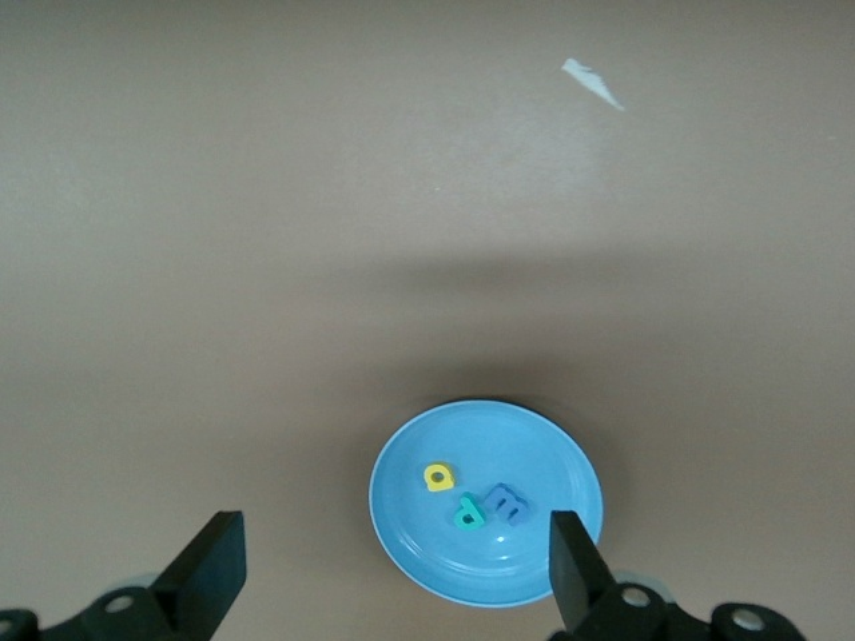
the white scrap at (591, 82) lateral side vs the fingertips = right
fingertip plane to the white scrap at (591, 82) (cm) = 23
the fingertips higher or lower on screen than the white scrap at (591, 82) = lower
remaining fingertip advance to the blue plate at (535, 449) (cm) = 27
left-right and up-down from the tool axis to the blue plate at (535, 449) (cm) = right: 10, then down: 7
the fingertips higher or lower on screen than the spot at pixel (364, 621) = higher
